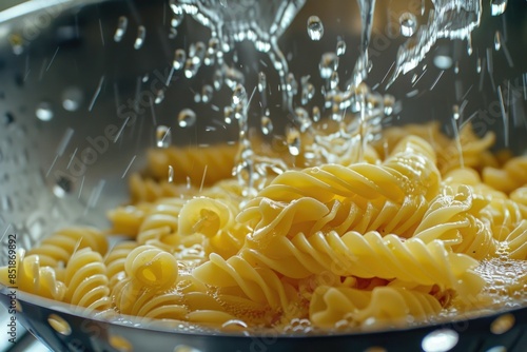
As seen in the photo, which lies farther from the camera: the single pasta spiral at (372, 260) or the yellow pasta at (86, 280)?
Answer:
The yellow pasta is the farther one.
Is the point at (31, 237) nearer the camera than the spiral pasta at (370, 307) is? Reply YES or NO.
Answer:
NO.
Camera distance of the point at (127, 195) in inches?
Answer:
About 13.9 in from the camera.
